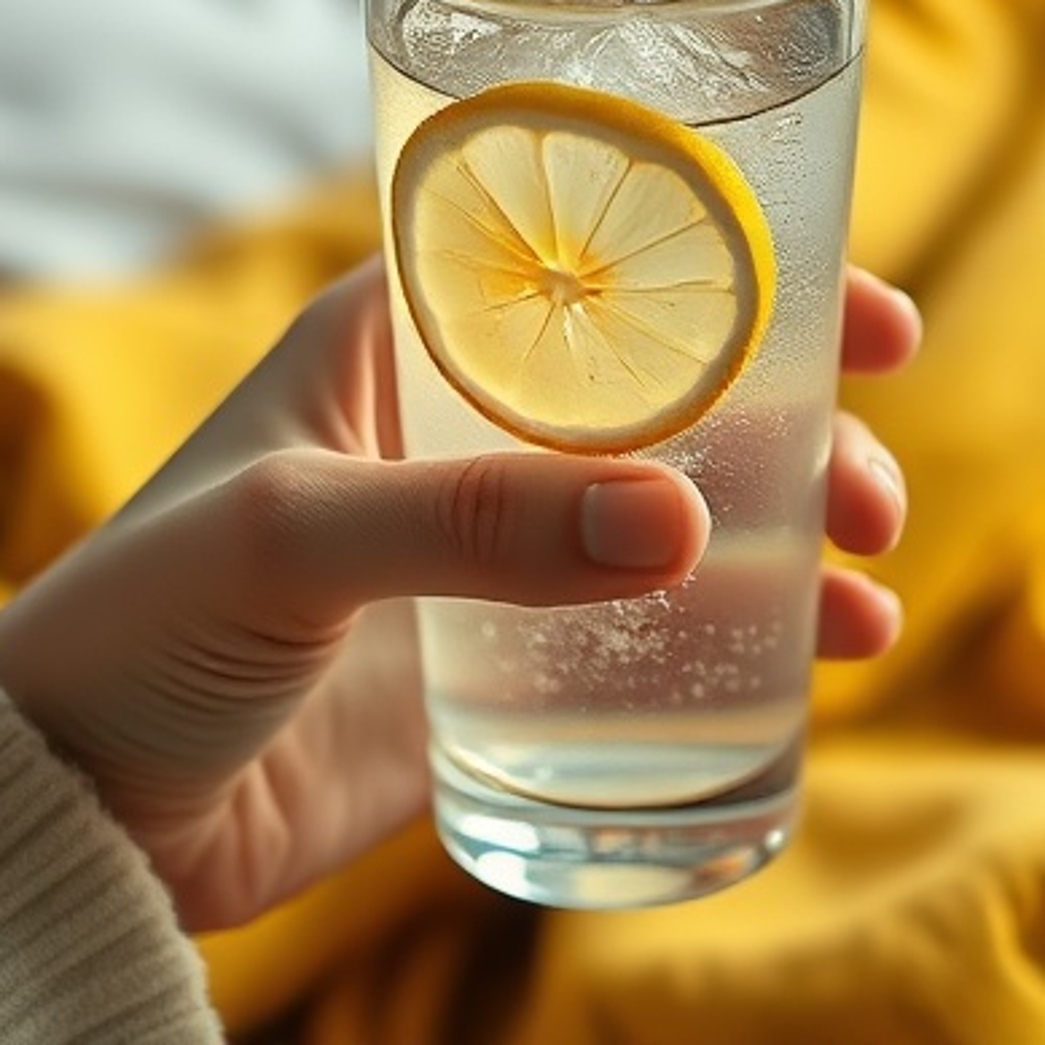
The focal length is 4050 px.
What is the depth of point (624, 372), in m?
0.532
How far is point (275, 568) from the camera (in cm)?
55.7
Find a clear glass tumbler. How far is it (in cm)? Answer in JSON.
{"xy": [777, 108], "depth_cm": 53.2}
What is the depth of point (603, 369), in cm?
53.2
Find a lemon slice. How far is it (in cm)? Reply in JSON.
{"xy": [578, 264], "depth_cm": 52.5}
